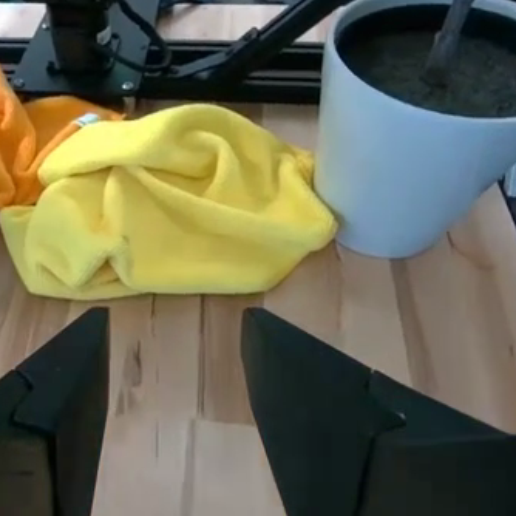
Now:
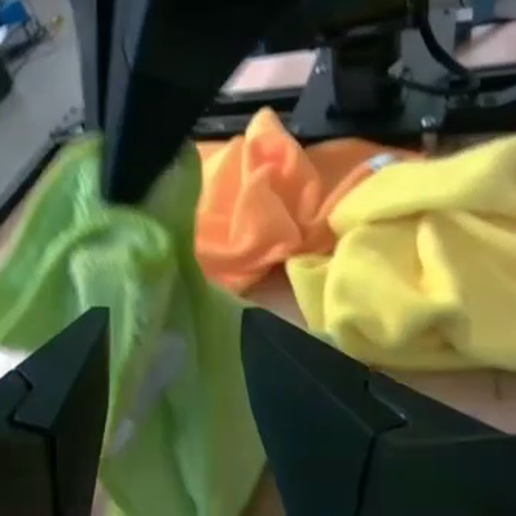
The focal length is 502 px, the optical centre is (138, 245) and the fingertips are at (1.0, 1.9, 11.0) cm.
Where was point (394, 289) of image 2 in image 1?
[80, 234]
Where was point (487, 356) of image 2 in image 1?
[145, 284]
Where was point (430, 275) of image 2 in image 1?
[108, 222]
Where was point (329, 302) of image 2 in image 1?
[29, 246]
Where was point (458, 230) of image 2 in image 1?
[135, 183]
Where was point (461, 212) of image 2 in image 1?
[138, 168]
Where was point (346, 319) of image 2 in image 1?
[41, 261]
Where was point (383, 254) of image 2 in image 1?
[77, 203]
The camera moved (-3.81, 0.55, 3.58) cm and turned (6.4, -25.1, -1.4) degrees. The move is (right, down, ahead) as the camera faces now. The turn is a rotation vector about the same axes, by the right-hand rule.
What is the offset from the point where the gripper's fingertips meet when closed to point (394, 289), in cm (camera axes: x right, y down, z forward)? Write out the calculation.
Same point in image 1: (80, 234)
Lens distortion: small
With the camera's turn undone = (80, 234) rotated by (-6.4, 25.1, 1.4) degrees = (306, 293)
Shift in x = 306 - 394 = -88 px
Pixels from centre = 306 - 138 = 168 px
Depth = (focal length * move right - pixels from centre * move ahead) / shift = (502 * (-3.81) - 168 * 3.58) / (-88) = (-1912.62 - 601.44) / (-88) = -2514.06 / (-88) = 28.6 cm
Right of the camera: about 14.8 cm
Down from the camera: about 2.5 cm
From the fingertips = (right, down, depth) - fingertips = (14.8, 2.5, 28.6) - (1.0, 1.9, 11.0) = (13.8, 0.6, 17.6) cm
Is that point where the fingertips would close? no
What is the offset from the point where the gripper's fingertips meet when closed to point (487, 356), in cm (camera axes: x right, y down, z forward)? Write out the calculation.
Same point in image 1: (145, 284)
Lens distortion: small
With the camera's turn undone = (145, 284) rotated by (-6.4, 25.1, 1.4) degrees = (382, 353)
Shift in x = 382 - 487 = -105 px
Pixels from centre = 382 - 138 = 244 px
Depth = (focal length * move right - pixels from centre * move ahead) / shift = (502 * (-3.81) - 244 * 3.58) / (-105) = (-1912.62 - 873.52) / (-105) = -2786.14 / (-105) = 26.5 cm
Right of the camera: about 18.7 cm
Down from the camera: about 5.9 cm
From the fingertips = (right, down, depth) - fingertips = (18.7, 5.9, 26.5) - (1.0, 1.9, 11.0) = (17.7, 4.0, 15.5) cm
Is that point where the fingertips would close? no
